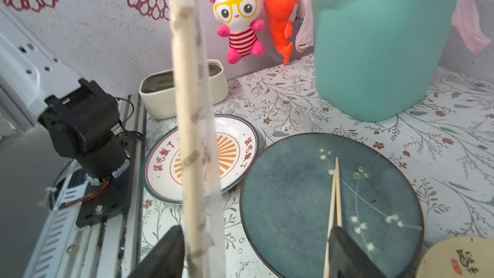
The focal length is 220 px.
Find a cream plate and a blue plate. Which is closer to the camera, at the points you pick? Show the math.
Cream plate: pixel (236, 135), depth ≈ 42.5 cm
Blue plate: pixel (286, 188), depth ≈ 31.3 cm
Depths: 31.3 < 42.5
Closer: blue plate
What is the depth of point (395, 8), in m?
0.29
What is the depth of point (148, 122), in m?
0.51
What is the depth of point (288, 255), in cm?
23.8
